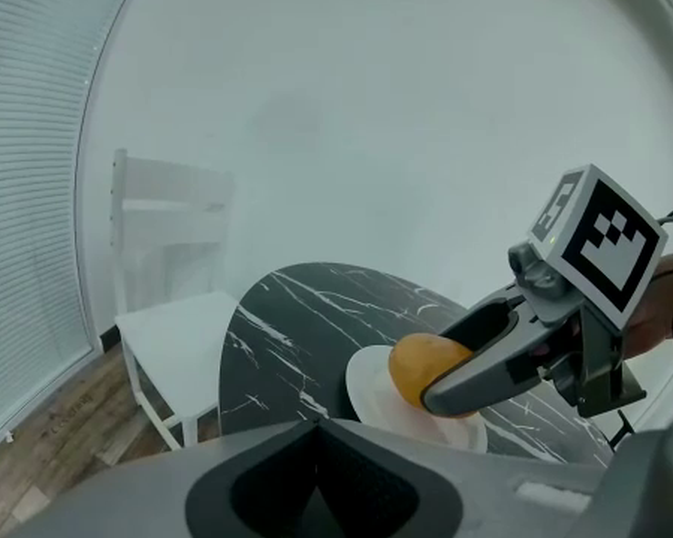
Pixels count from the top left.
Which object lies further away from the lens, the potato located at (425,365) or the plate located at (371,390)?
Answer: The plate.
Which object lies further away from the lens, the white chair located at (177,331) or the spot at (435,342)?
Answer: The white chair located at (177,331).
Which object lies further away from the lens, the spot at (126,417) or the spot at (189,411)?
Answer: The spot at (126,417).
